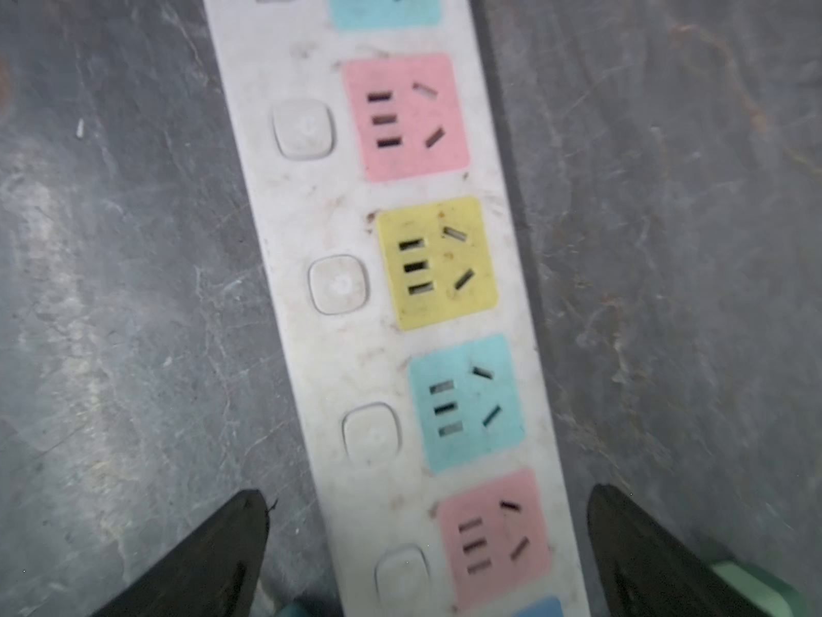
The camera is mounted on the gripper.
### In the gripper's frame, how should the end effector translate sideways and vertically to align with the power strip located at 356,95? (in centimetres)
Left: 2.2 cm, up: 9.4 cm.

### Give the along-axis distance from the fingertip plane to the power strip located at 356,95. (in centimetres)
~5.4 cm.

